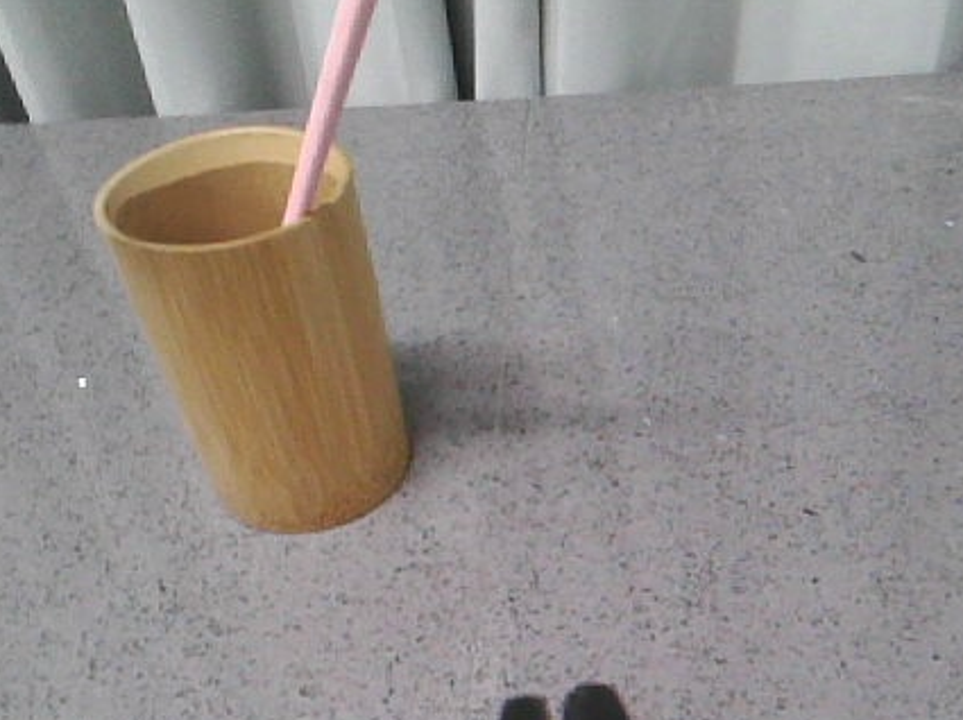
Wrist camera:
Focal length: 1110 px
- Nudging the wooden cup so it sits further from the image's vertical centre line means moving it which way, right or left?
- Left.
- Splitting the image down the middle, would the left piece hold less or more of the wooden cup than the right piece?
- More.
